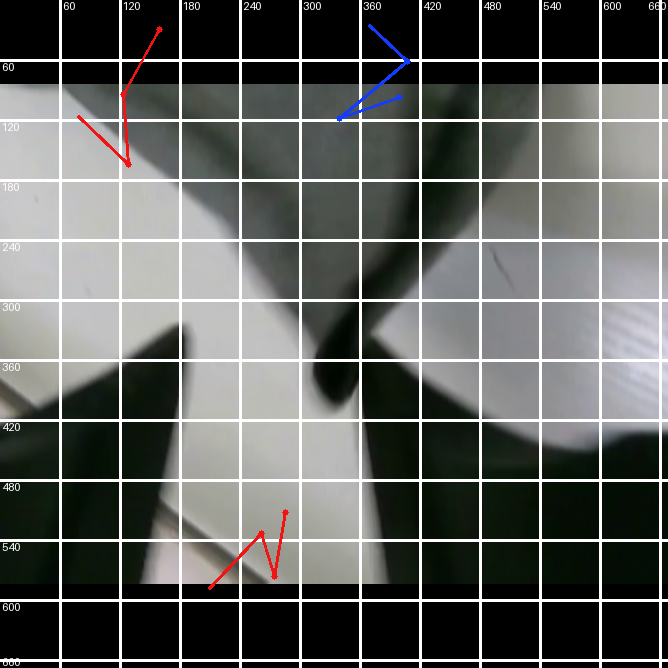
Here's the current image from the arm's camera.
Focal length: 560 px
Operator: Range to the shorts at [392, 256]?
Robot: approximately 0.194 m
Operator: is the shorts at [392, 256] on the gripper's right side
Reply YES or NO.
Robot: YES
